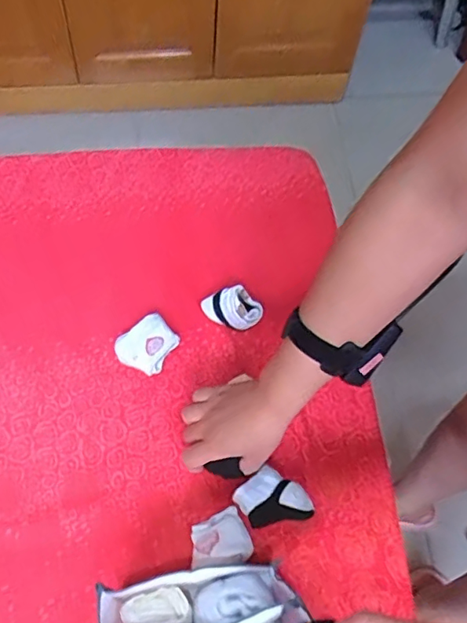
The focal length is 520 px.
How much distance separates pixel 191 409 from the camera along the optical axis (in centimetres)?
56.6

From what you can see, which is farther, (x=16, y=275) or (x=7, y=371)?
(x=16, y=275)

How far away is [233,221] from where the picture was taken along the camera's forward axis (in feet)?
2.759

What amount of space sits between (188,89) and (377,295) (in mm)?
1494

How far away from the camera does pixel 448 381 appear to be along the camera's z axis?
3.805 ft

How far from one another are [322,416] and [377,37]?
177.4cm

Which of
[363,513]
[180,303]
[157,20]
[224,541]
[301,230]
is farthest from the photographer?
[157,20]

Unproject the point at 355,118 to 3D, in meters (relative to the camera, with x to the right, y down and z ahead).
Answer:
(0.423, -0.685, 2.103)

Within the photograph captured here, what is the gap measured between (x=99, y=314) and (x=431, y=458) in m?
0.570

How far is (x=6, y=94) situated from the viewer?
1.680m

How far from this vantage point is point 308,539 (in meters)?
0.568

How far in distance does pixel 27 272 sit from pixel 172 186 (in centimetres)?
27.4

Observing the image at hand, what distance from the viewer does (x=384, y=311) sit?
0.440 meters

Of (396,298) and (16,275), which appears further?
(16,275)

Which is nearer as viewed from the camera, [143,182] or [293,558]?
[293,558]

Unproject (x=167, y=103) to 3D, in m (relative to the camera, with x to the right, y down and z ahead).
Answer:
(-0.228, -0.665, 1.788)

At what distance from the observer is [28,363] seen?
678 mm

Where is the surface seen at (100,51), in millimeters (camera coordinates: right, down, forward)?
(-399, -745, 1585)

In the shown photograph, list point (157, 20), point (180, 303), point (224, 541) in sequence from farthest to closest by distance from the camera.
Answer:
point (157, 20), point (180, 303), point (224, 541)

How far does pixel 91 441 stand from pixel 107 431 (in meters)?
0.024

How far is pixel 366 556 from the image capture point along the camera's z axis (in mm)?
566

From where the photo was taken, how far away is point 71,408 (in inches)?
25.48

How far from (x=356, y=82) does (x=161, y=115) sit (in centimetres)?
72.7
